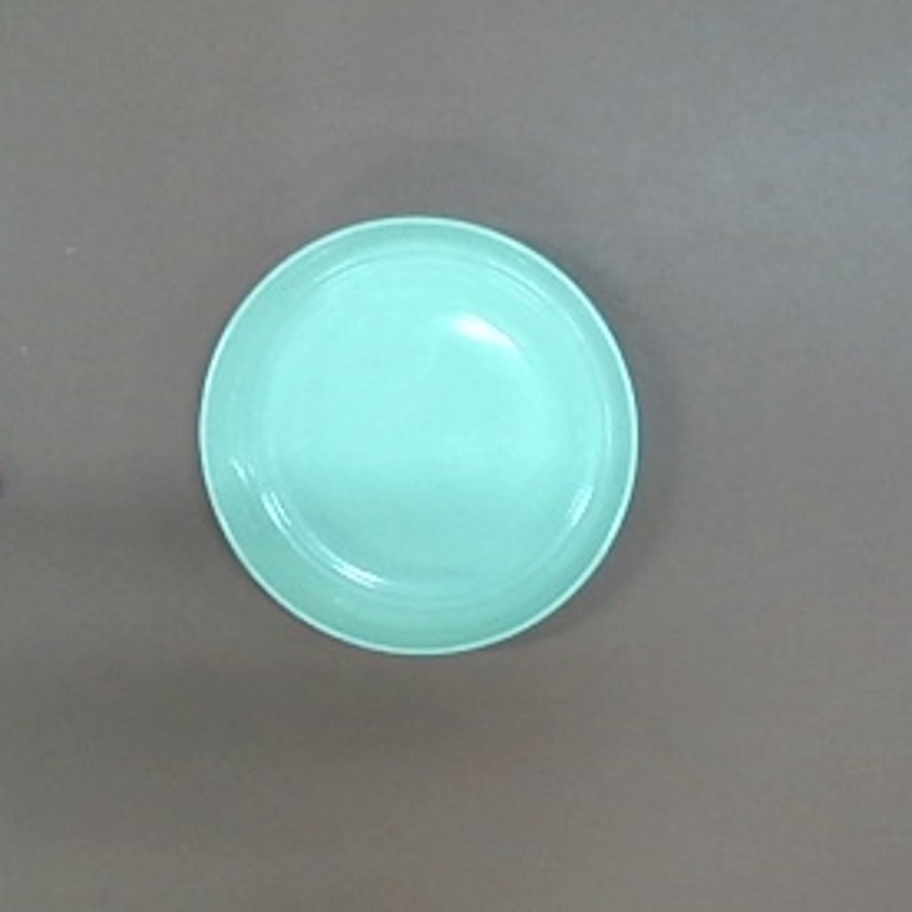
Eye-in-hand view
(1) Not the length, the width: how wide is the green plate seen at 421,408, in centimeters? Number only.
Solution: 19.7
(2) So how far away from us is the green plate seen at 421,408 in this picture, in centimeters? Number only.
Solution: 59.5
